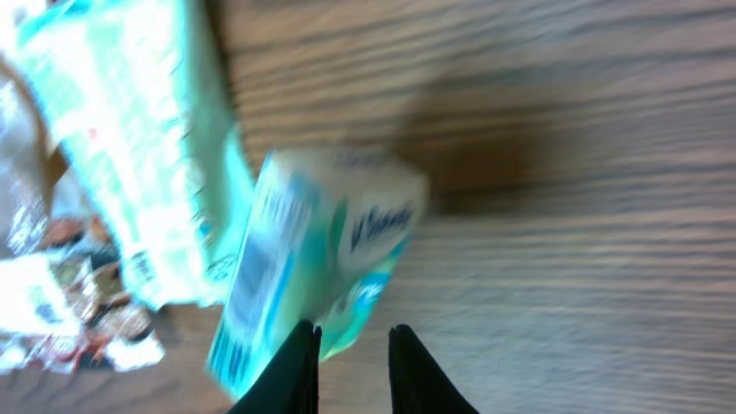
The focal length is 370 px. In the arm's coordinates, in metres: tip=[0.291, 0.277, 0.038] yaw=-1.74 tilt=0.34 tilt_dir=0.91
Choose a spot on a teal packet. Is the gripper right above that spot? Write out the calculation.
Teal packet: pixel (119, 62)
Spot straight below the gripper: (402, 268)
Error right in the image ≈ -0.089 m
Error up in the image ≈ 0.070 m
Image right, in the arm's axes = (cos(yaw), sin(yaw)) = (cos(-1.74), sin(-1.74)) = (-0.168, -0.986)
Image up, in the arm's axes = (-sin(yaw), cos(yaw)) = (0.986, -0.168)
Move = error right · image right + error up · image up = -0.089 · (-0.168, -0.986) + 0.070 · (0.986, -0.168) = (0.084, 0.076) m
New position = tip + move = (0.291, 0.277) + (0.084, 0.076) = (0.375, 0.353) m
Length of the move = √(0.084² + 0.076²) = 0.113 m
Lined up (within 0.02 m)? 0.113 ≥ 0.02, so no
